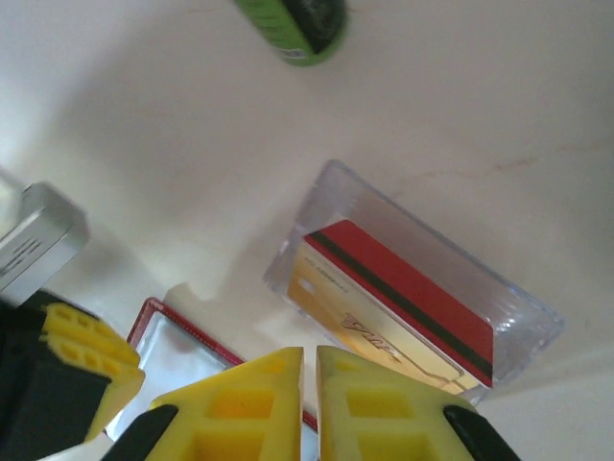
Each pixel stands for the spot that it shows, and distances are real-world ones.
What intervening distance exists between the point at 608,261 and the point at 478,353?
0.087 metres

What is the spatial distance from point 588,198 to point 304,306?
0.148m

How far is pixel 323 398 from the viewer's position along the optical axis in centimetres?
6.6

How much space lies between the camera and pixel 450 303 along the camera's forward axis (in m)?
0.171

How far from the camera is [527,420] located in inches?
7.14

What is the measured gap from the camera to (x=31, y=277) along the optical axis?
156 millimetres

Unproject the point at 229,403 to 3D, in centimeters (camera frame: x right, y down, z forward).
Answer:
(-1.4, 3.3, 7.1)

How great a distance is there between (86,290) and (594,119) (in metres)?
0.326

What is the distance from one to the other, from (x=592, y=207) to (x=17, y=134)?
39.4cm

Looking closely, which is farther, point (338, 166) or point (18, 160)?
point (18, 160)

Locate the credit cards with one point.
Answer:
(384,307)

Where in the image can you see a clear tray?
(524, 312)

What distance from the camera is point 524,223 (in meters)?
0.183

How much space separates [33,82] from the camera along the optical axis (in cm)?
29.7

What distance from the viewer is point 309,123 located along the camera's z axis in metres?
0.221

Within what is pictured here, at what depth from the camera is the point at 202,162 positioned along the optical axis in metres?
0.244

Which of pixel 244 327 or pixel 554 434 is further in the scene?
pixel 244 327

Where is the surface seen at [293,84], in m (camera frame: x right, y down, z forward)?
(-0.007, -0.087, 0.224)

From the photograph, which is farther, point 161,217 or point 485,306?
point 161,217
